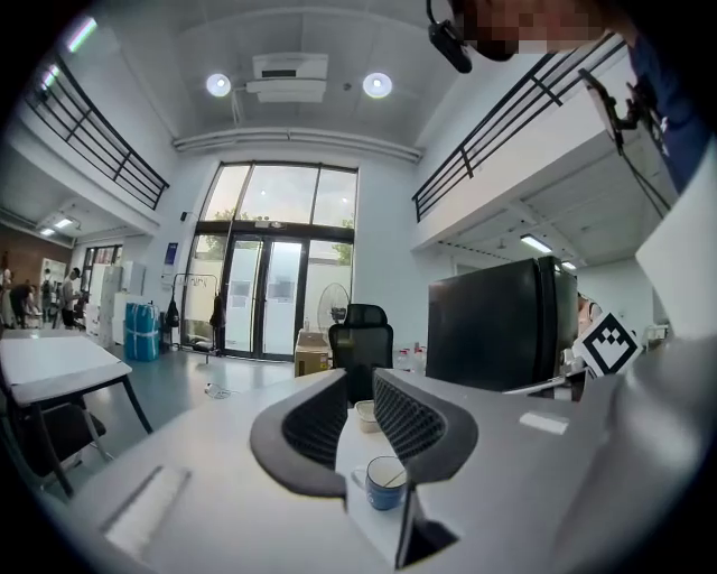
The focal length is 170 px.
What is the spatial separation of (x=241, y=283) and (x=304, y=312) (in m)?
1.40

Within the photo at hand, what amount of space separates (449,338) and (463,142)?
10.260ft

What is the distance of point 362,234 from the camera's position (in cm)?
328.6

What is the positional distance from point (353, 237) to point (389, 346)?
271.4 cm

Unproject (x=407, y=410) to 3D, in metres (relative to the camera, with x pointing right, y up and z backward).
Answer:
(0.025, -0.063, -0.071)

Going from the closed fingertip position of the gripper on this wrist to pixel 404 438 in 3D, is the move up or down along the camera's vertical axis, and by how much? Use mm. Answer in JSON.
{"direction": "down", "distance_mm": 29}

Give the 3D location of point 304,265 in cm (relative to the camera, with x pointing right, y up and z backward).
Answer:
(-106.2, 39.5, -323.8)

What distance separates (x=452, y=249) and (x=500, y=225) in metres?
1.34

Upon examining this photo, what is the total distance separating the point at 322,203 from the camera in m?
3.48

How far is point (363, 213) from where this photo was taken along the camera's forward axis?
335.2 cm

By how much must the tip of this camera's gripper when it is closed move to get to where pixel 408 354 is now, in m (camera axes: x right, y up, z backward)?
(0.739, -0.981, -2.222)

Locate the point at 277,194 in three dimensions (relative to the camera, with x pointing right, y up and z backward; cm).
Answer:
(-180.8, 203.8, -331.4)

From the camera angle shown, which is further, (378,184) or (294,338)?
(378,184)

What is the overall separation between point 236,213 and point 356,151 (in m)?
3.13

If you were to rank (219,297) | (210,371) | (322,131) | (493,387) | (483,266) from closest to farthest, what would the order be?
(493,387) → (210,371) → (219,297) → (322,131) → (483,266)

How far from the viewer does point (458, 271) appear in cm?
357.6

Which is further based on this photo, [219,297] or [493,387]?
[219,297]

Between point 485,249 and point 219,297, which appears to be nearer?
point 219,297

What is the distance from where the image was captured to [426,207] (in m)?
3.19

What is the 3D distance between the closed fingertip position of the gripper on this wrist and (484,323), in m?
0.38

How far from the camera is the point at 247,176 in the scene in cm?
320.6

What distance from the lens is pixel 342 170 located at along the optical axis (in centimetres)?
371.4

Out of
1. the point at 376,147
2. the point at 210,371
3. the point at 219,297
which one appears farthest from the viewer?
the point at 376,147

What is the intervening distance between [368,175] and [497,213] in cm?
282.1

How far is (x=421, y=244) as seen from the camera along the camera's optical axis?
315.9 centimetres

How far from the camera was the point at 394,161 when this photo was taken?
12.079 ft

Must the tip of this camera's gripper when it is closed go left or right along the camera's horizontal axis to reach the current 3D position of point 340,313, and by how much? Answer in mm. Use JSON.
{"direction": "left", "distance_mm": 244}
